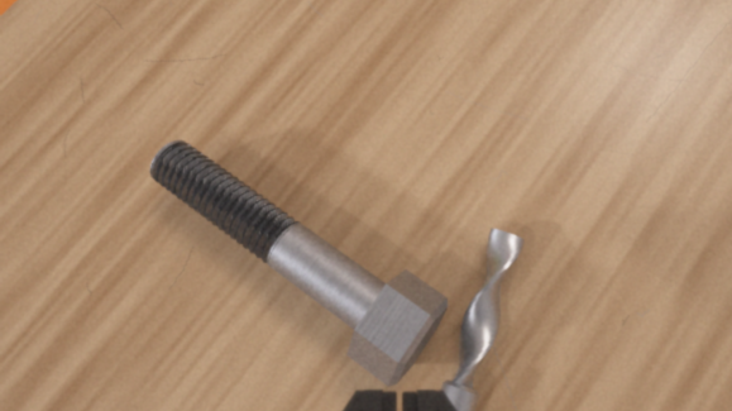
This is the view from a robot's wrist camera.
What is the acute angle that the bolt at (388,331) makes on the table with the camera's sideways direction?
approx. 36 degrees
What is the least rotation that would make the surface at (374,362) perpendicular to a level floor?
approx. 30 degrees
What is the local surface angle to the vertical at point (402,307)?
approx. 90 degrees
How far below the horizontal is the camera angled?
approx. 72 degrees
